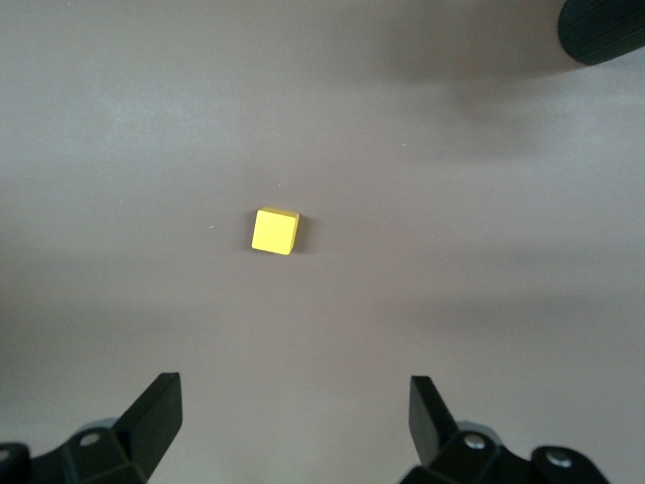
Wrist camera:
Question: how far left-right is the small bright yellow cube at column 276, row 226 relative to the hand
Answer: Estimate: 4.7cm to the left.

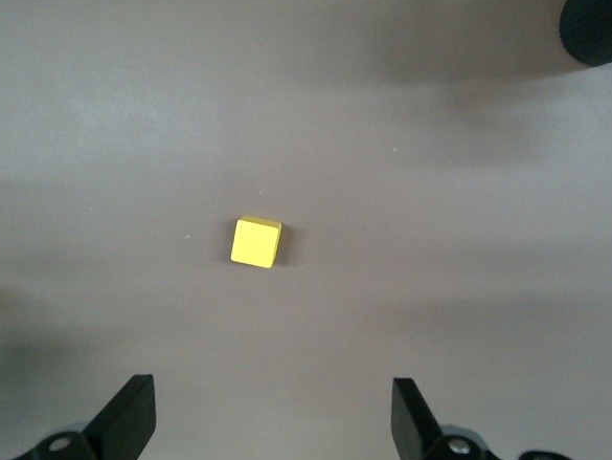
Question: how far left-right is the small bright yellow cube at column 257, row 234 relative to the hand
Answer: Estimate: 4.0cm to the left.

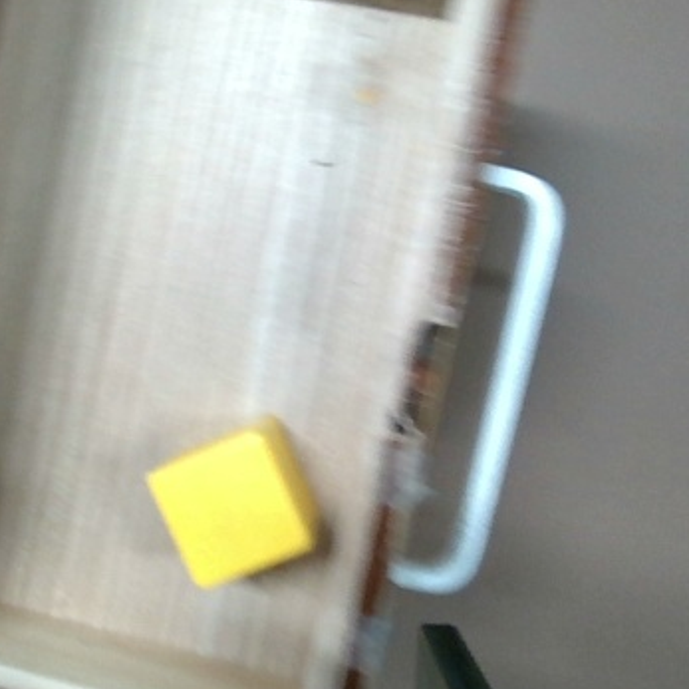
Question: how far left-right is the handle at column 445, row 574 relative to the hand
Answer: Estimate: 9.4cm to the right.

